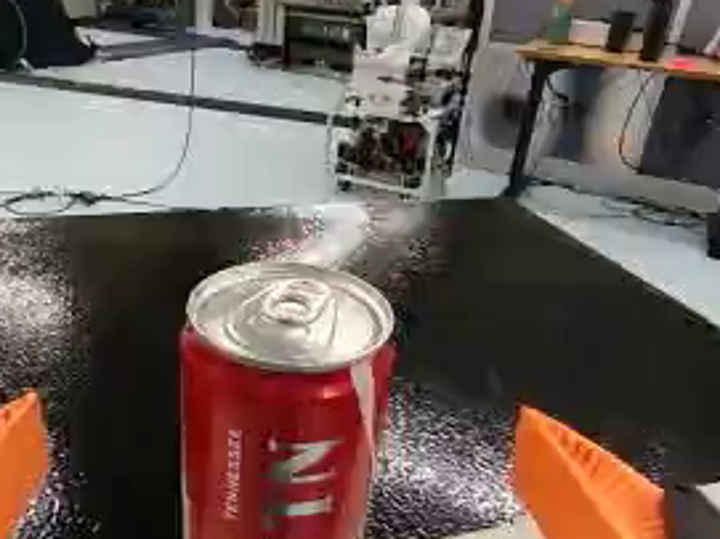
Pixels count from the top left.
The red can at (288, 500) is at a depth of 0.17 m.
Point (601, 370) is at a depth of 0.37 m.
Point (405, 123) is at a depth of 2.96 m.
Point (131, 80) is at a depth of 4.94 m.
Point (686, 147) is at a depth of 3.25 m.
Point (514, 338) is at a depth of 0.39 m.
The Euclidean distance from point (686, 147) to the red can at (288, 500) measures 3.52 m.
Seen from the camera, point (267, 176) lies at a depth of 3.18 m.
